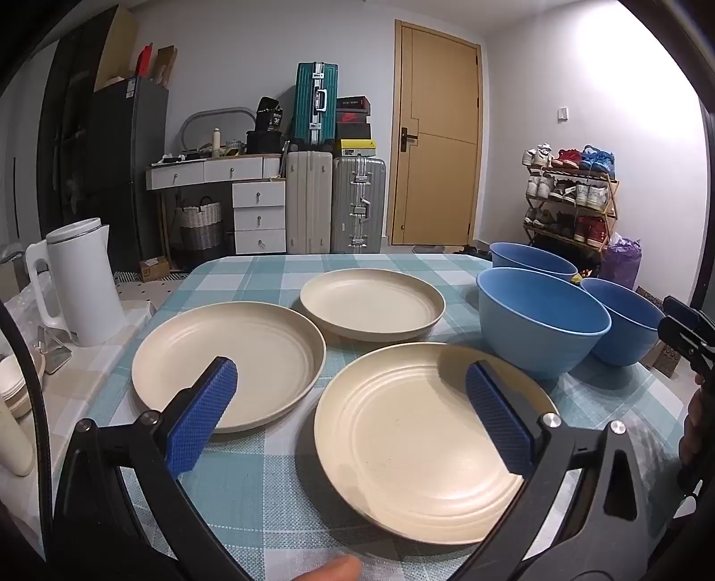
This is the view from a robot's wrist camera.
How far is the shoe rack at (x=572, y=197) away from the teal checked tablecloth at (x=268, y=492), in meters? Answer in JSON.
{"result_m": 2.07}

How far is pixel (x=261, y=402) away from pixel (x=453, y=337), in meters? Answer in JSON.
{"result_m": 0.28}

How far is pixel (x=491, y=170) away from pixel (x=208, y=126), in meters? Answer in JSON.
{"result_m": 3.14}

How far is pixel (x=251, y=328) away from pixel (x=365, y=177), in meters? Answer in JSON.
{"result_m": 1.79}

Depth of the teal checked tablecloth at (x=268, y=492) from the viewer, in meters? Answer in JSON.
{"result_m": 0.15}

